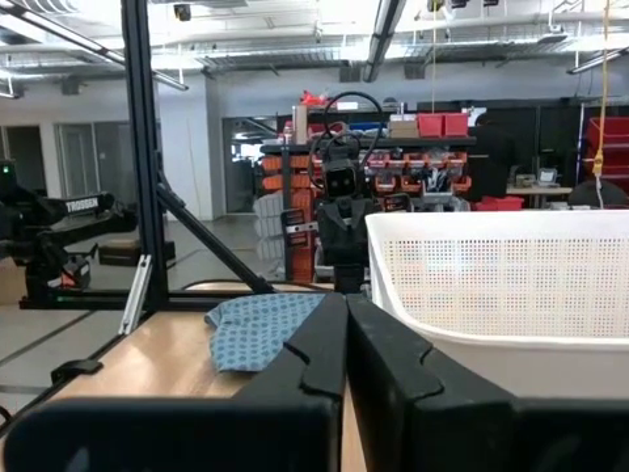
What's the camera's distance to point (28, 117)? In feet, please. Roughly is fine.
16 feet
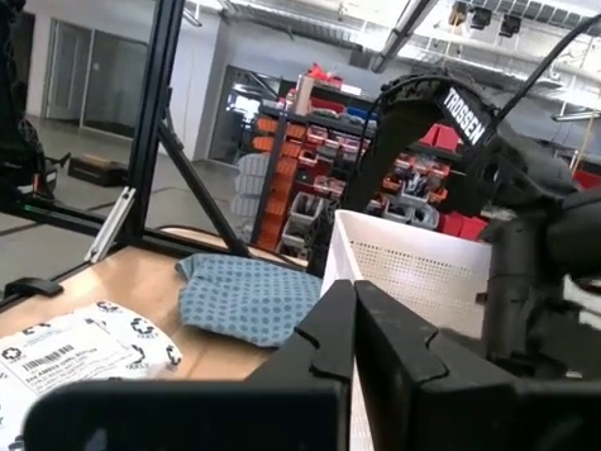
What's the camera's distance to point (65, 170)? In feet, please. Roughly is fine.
12 feet
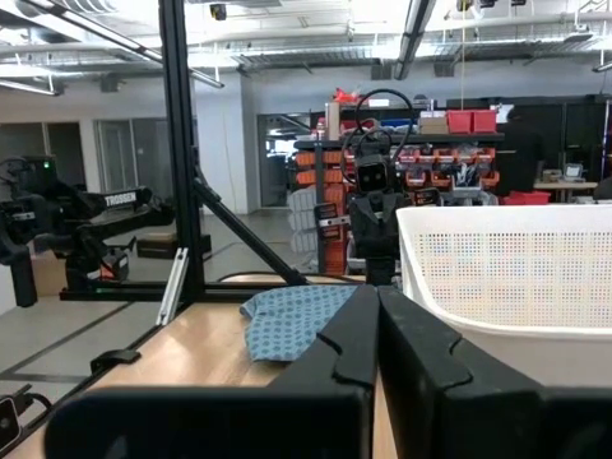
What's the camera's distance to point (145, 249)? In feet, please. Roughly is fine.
12 feet
